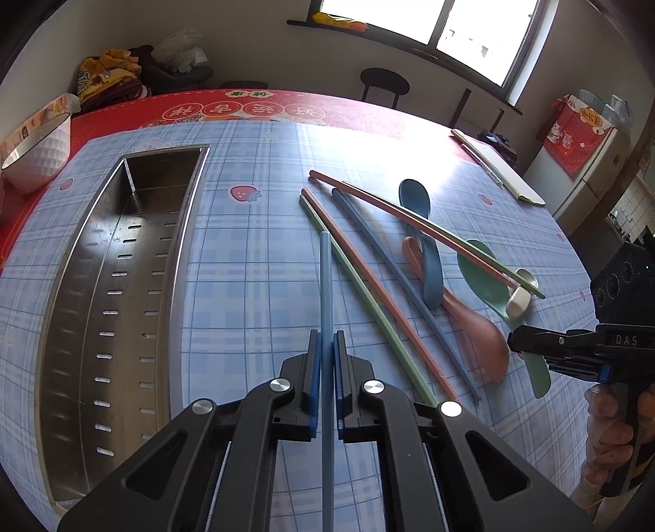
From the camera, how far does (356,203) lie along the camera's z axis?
24.1 centimetres

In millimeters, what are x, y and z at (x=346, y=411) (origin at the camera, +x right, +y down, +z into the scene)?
(7, 44, 71)

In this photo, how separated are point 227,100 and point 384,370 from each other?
0.491 m

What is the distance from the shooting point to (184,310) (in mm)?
143

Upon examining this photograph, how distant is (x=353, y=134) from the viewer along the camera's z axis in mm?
346

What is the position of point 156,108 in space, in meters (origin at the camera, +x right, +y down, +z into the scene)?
(-0.320, -0.311, 0.320)

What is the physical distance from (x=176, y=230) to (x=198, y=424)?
11.2 centimetres

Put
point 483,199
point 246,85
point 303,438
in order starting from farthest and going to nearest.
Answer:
point 246,85, point 483,199, point 303,438

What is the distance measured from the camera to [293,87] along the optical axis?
96.0cm

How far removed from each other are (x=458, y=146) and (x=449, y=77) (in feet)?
3.242

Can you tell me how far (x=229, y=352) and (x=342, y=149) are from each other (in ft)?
0.918

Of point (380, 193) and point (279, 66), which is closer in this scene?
point (380, 193)

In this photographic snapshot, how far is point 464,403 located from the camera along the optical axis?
0.469 ft

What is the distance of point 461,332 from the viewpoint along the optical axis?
0.177m

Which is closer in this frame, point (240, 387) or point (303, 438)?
point (303, 438)

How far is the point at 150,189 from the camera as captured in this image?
19.6 centimetres

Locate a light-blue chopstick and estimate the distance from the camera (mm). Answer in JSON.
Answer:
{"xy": [326, 282], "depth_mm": 150}

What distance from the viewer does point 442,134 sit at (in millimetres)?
484
